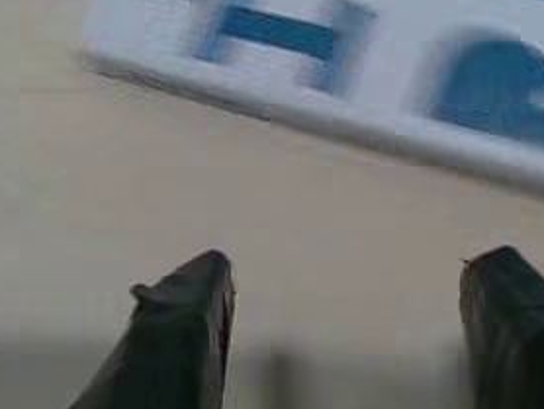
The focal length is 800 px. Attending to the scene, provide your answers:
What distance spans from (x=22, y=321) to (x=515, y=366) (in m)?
0.12

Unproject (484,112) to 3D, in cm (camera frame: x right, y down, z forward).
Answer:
(4.6, -2.0, 17.2)

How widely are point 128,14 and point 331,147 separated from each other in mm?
66

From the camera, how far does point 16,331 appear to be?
0.586 ft

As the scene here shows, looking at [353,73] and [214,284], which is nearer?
[214,284]

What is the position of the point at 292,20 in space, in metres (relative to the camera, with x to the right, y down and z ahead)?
(0.005, -0.044, 0.189)

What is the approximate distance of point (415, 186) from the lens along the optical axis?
0.557 ft

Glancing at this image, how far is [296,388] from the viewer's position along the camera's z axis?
0.555 ft

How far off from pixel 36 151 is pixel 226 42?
53mm

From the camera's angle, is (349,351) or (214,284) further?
(349,351)

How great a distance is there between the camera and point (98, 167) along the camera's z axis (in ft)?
0.60

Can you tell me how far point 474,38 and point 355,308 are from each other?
0.07m

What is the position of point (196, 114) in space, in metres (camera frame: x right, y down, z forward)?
(-0.018, -0.021, 0.186)

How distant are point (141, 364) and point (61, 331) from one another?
0.342 ft

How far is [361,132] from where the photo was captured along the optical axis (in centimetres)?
17.6

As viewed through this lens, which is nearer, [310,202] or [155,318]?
[155,318]

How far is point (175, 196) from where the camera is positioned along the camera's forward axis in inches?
6.97

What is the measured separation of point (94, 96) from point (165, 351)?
0.12 metres

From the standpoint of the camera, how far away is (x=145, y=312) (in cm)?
8.8

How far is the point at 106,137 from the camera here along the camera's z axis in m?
0.19

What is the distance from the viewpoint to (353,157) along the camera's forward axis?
175mm
